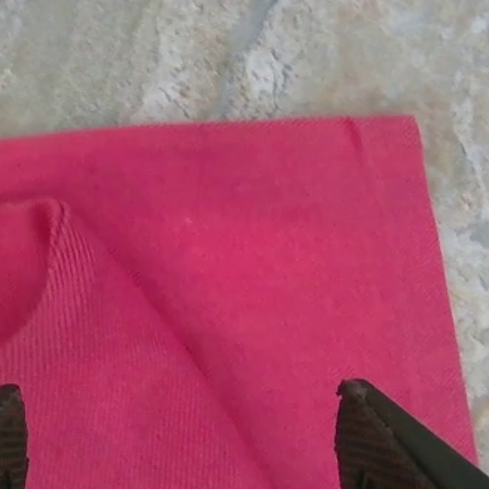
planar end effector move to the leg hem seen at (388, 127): right 3 inches, up 0 inches
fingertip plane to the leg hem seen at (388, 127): 4 inches
